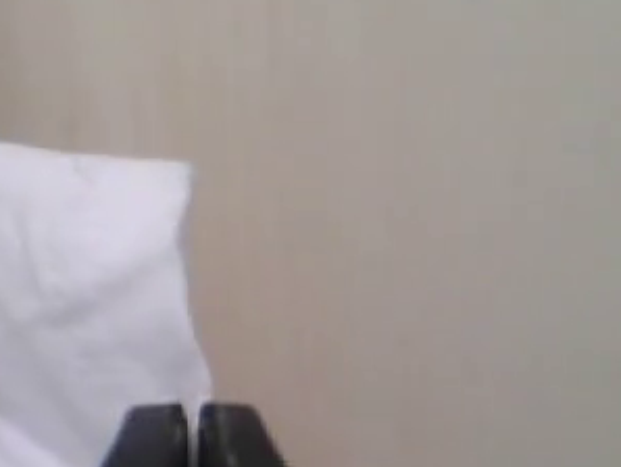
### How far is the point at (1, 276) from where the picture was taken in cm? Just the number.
18.5

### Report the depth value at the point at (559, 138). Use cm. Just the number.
17.9

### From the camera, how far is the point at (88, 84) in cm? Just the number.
17.9

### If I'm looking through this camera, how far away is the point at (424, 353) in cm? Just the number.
20.0

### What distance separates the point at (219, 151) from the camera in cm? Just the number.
18.3

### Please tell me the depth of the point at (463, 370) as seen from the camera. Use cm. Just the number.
20.1

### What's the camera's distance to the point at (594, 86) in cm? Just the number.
17.6

